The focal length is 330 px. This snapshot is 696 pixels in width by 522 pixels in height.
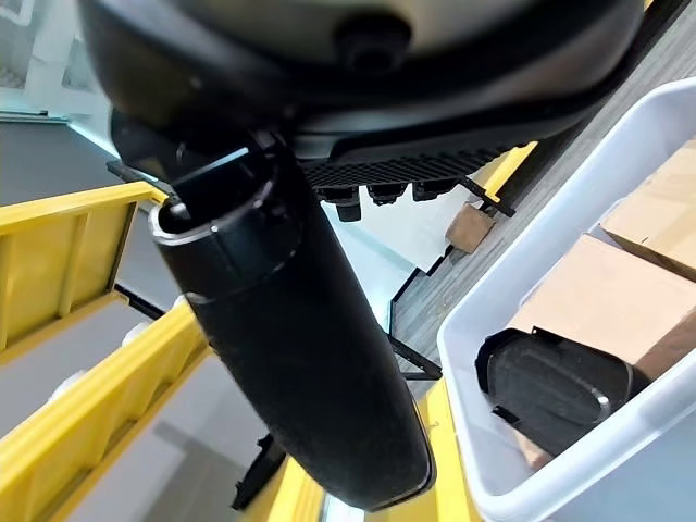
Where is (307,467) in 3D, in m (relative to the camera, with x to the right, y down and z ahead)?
(-0.010, 0.050, 0.082)

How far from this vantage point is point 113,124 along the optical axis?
0.06 m

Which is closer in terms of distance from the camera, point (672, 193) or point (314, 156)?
point (314, 156)

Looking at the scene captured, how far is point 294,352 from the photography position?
0.07 metres

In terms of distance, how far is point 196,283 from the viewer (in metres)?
0.06

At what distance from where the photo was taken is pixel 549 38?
1.89 inches

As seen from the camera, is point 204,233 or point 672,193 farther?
point 672,193

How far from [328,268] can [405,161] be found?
28 mm

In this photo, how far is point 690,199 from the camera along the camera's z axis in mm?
432

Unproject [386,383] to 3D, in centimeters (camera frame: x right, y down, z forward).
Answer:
(0.9, 2.7, 7.6)

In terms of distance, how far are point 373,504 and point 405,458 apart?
0.052 feet

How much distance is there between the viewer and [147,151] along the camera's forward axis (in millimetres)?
58

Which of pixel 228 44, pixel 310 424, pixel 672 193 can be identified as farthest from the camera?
pixel 672 193

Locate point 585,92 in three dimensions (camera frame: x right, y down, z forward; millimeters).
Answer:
(41, -30, 57)

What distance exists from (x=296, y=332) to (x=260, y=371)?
0.039 ft

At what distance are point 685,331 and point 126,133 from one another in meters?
0.52

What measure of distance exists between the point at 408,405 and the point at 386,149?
0.06 metres

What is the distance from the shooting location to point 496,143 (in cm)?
6.4

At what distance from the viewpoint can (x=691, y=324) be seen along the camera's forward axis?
0.35m

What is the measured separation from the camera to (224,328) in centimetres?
6.4

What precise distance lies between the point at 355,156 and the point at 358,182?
0.046ft

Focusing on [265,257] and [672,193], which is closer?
[265,257]

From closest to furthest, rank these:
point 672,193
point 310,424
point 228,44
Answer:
point 228,44 → point 310,424 → point 672,193
